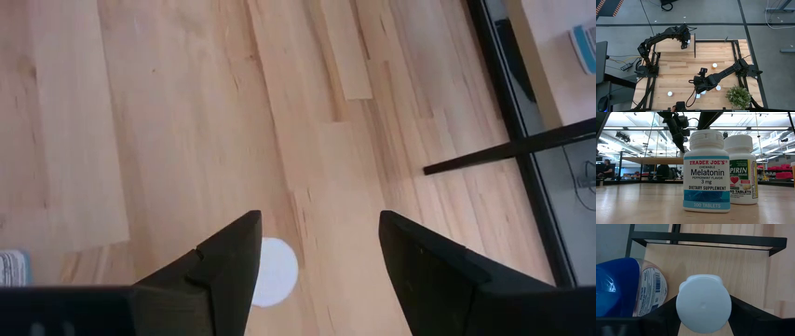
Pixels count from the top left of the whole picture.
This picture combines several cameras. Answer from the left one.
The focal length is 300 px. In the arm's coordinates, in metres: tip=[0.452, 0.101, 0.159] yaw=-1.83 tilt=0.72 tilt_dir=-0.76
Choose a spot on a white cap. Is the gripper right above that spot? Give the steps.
White cap: at (278, 271)
Going straight down, the gripper lands at: (234, 238)
Error right in the image: about 0.018 m
Error up in the image: about -0.024 m
Image right, in the arm's axes = (cos(yaw), sin(yaw)) = (cos(-1.83), sin(-1.83)) = (-0.256, -0.967)
Image up, in the arm's axes = (-sin(yaw), cos(yaw)) = (0.967, -0.256)
Move = error right * image right + error up * image up = 0.018 * (-0.256, -0.967) + (-0.024) * (0.967, -0.256) = (-0.028, -0.011) m
Goal = tip + move = (0.452, 0.101) + (-0.028, -0.011) = (0.424, 0.090) m
Distance to move = sqrt((-0.028)^2 + (-0.011)^2) = 0.030 m
Lined up (within 0.02 m)? 0.030 >= 0.02, so no
